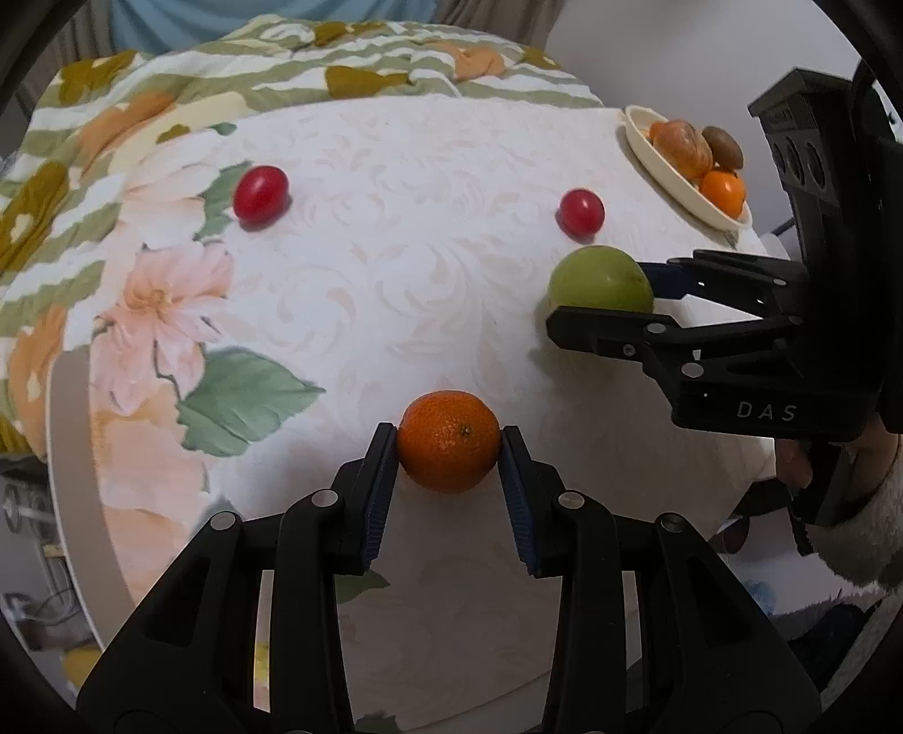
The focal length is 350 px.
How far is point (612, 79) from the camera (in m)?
0.83
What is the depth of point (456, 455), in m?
0.10
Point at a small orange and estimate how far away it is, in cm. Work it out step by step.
Position in the image: (450, 437)
Endpoints: (397, 441), (500, 441)
Span in the image = 500 - 397 = 103 px
Actual span ≈ 3.3 cm
Distance = focal length * actual span / span in the image = 350 * 3.3 / 103 = 11.2 cm
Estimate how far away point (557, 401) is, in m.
0.16
